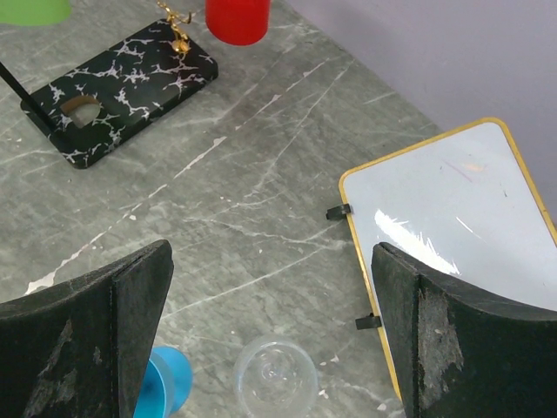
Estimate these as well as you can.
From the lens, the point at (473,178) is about 399mm away.
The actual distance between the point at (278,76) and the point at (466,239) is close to 377mm.
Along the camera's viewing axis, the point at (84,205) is 456mm out.
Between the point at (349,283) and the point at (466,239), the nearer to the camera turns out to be the point at (466,239).
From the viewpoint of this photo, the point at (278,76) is 564mm away.
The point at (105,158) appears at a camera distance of 483mm.
